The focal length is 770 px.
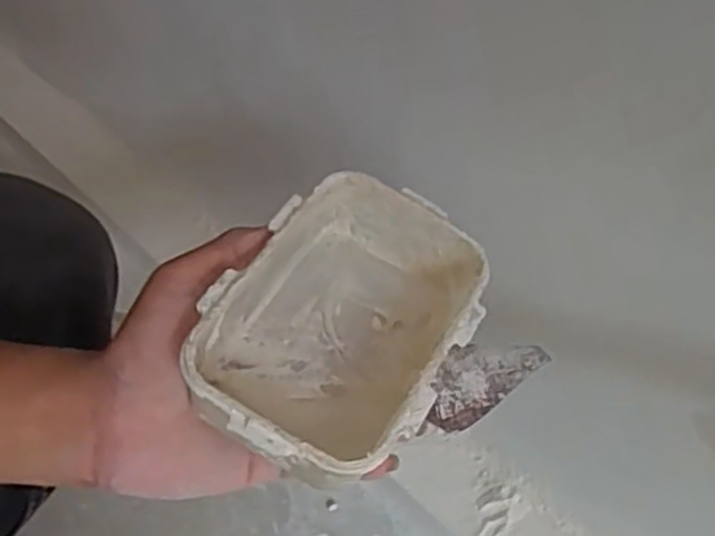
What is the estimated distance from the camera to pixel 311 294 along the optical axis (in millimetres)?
399

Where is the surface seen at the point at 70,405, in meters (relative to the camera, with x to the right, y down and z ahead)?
(-0.119, 0.058, 0.341)

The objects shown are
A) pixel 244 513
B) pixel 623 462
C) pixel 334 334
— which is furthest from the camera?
pixel 244 513

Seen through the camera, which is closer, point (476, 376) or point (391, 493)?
point (476, 376)

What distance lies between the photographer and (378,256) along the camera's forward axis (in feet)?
1.371

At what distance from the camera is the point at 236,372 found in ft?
1.218

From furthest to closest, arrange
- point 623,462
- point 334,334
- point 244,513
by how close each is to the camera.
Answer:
point 244,513
point 623,462
point 334,334

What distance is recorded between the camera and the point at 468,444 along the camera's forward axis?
70.3cm

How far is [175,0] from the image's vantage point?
749 millimetres

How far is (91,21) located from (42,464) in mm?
574

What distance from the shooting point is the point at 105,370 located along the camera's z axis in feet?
1.123

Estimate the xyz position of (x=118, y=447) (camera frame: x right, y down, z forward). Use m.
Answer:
(-0.099, 0.076, 0.339)

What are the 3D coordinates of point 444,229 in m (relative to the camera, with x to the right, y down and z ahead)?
(0.045, -0.019, 0.383)

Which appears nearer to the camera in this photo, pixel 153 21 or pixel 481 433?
pixel 481 433

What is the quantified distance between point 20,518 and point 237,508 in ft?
1.009

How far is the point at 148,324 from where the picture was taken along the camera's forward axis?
0.345 m

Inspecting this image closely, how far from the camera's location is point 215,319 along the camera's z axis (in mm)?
336

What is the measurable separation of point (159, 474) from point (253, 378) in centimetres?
5.8

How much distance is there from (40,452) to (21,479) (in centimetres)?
2.5

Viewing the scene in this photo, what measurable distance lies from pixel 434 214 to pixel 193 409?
146mm

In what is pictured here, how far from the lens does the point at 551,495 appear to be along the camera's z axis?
0.664 metres

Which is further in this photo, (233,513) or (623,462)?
(233,513)

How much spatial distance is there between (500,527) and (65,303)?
16.16 inches
